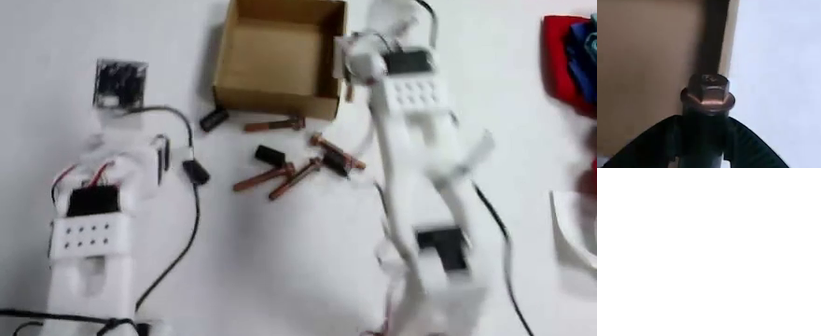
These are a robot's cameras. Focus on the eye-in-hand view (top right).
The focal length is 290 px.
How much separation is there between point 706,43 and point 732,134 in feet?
0.422

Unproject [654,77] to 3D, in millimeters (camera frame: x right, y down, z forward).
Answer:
(-45, -5, 241)

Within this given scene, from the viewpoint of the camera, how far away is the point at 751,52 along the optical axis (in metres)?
0.240

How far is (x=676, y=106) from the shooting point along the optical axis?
0.233 meters

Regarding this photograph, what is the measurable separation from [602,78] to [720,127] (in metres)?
0.156

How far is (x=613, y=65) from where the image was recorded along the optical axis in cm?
24.8

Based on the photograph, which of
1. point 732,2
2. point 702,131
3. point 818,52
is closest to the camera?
point 702,131

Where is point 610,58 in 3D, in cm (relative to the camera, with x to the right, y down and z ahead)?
(-8.4, -2.1, 25.0)

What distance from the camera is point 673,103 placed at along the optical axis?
0.234m

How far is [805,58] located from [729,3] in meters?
0.081

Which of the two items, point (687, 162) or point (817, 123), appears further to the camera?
point (817, 123)

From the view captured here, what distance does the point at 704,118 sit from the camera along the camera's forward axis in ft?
0.395

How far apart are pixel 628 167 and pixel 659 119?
0.135 meters

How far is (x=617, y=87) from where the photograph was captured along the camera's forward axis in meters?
0.243

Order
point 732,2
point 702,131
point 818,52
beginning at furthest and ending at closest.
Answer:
point 818,52 > point 732,2 > point 702,131

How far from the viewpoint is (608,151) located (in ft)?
0.736

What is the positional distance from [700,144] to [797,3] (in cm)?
17.1

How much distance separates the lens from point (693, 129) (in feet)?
0.409

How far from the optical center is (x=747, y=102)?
0.231m

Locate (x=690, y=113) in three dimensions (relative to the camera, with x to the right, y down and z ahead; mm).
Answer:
(-8, 13, 122)

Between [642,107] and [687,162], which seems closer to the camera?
[687,162]

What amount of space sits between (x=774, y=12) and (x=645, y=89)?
127 mm

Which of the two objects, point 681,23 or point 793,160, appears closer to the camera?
point 793,160
